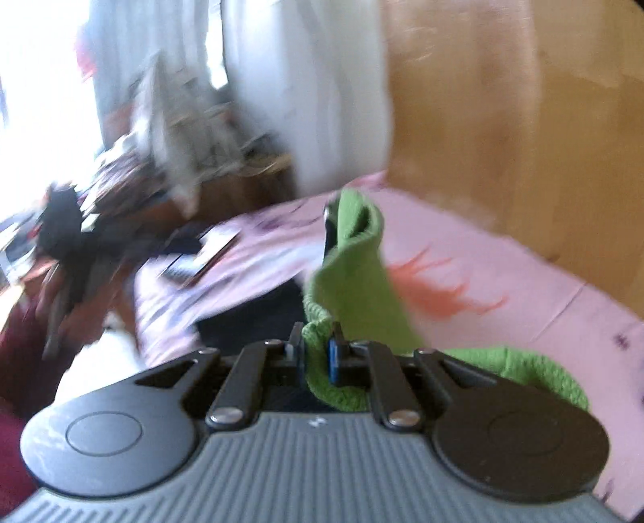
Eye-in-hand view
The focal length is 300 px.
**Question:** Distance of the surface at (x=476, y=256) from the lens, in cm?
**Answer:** Roughly 45.9 centimetres

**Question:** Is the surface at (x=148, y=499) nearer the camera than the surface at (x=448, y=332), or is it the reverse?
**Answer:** The surface at (x=148, y=499)

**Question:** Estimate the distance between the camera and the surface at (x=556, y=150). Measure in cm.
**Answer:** Roughly 27.8 centimetres

